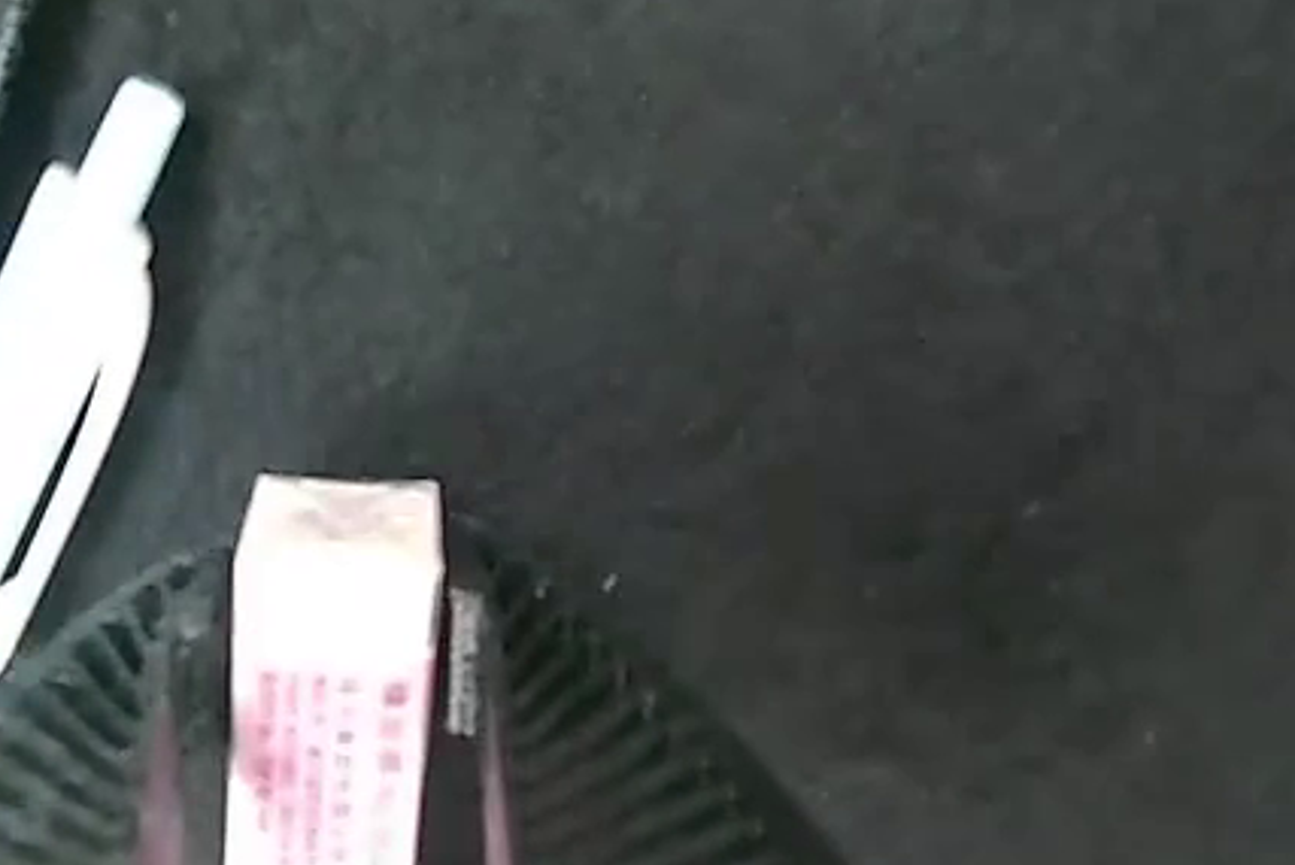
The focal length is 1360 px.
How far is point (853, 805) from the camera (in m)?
0.141
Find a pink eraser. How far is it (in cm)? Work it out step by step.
Position in the image: (329, 814)
Edge pixels: (225, 798), (418, 811)
Span in pixels = √((418 - 225)² + (811 - 798)²) = 193 px
True span ≈ 1.8 cm
Distance from the camera = focal length · true span / span in pixels = 1360 · 1.8 / 193 = 12.7 cm
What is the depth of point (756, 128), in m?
0.118
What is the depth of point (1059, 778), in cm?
14.0
